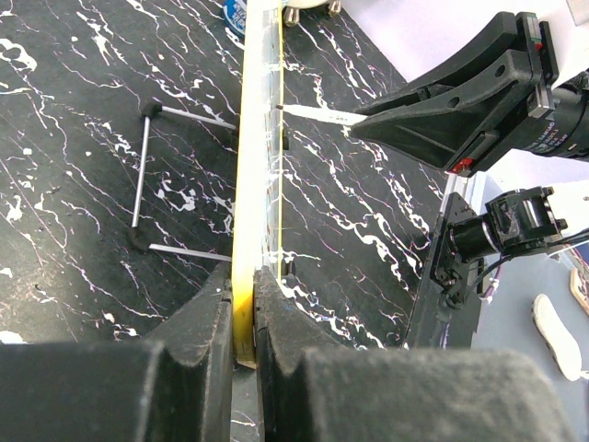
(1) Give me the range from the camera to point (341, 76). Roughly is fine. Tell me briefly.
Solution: It's 0.63m away.
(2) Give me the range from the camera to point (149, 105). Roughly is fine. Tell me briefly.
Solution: It's 0.39m away.
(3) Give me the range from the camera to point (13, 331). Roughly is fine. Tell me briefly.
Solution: It's 0.26m away.
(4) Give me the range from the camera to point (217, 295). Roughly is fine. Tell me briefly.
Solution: It's 0.11m away.
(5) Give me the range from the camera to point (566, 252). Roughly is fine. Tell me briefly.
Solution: It's 0.96m away.
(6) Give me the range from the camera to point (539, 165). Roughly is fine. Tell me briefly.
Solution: It's 0.84m away.
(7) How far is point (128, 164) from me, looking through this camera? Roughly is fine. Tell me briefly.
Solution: It's about 0.36m away.
